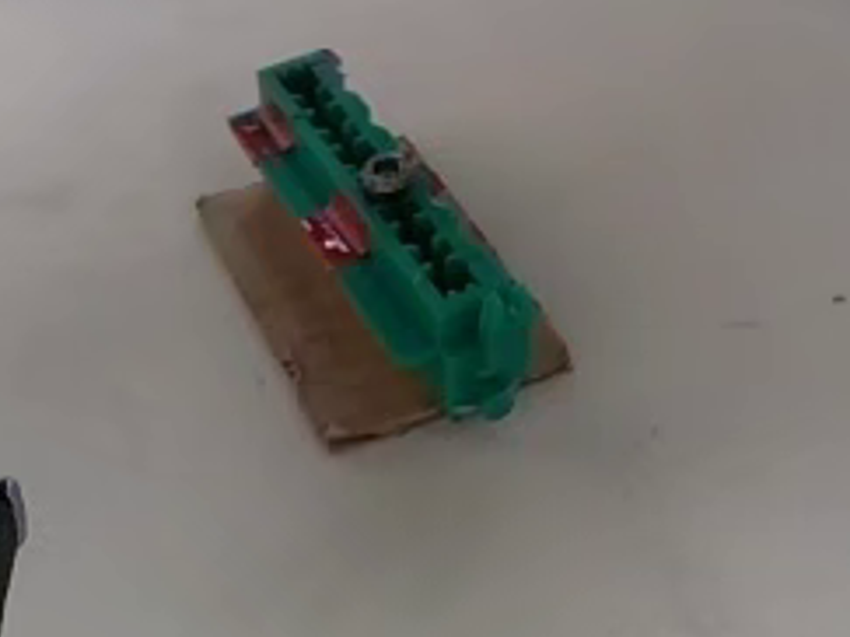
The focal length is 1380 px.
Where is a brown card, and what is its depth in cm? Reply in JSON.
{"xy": [358, 397], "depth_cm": 14.1}
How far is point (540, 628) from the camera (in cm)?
12.3
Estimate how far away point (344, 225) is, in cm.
14.2
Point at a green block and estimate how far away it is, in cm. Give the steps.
Position in the image: (435, 292)
Edges: (341, 276), (445, 193)
Size in pixels = sqrt((445 - 341)^2 + (276 - 193)^2) = 133 px
Real size: about 1.4 cm
Depth = focal length * real size / size in pixels = 1380 * 1.4 / 133 = 14.5 cm
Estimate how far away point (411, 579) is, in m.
0.127
